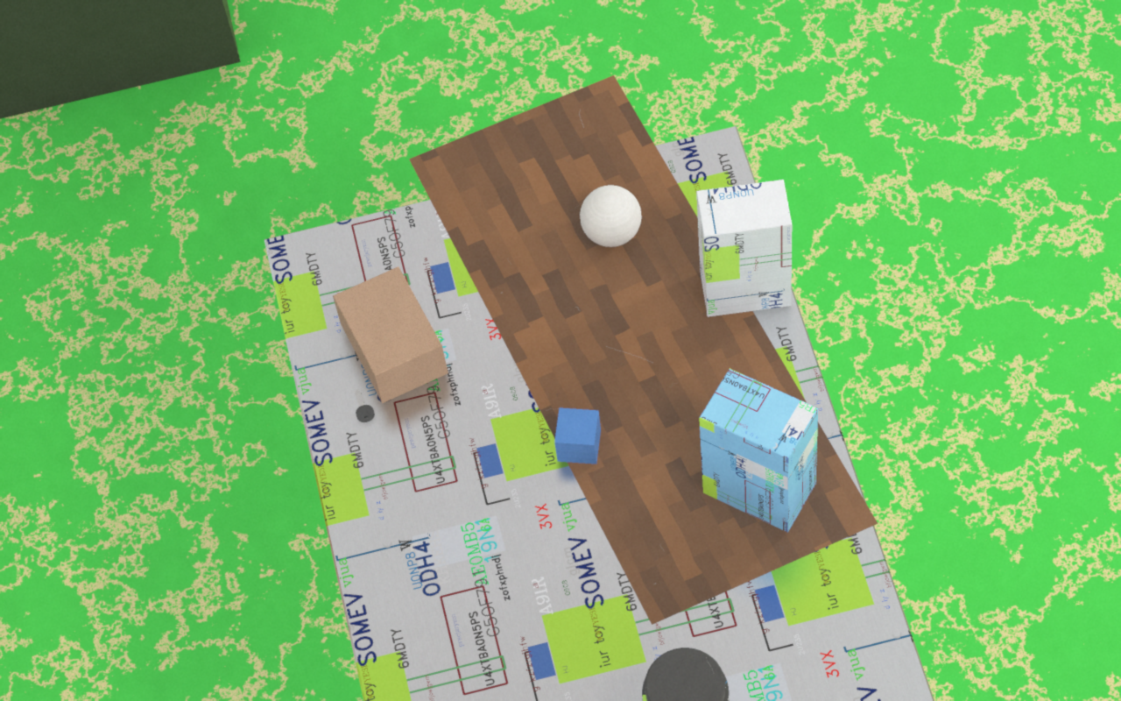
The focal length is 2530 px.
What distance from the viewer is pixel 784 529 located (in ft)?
8.438

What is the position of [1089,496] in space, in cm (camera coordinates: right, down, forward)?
(72.4, 20.0, 346.1)

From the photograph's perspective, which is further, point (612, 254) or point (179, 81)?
point (179, 81)

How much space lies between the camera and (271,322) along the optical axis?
3.703 metres

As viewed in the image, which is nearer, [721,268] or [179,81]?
[721,268]

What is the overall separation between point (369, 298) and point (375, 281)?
2.1 centimetres

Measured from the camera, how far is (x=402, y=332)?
266.0 centimetres

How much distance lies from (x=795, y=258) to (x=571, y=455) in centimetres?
115.0

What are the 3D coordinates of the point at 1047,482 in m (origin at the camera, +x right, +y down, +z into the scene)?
(0.670, 0.181, 3.477)

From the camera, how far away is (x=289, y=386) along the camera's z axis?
3644 mm

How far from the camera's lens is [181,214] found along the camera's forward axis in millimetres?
3813

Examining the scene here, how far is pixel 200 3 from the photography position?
12.510 ft

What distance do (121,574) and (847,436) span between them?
3.376ft

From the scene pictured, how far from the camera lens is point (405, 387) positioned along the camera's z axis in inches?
105.62

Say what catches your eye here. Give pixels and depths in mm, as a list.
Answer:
- key (363, 408): 2681 mm

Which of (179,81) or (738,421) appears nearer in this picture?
(738,421)

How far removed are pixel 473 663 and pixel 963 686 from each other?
102.6 centimetres

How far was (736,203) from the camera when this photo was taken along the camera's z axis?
2.594 m
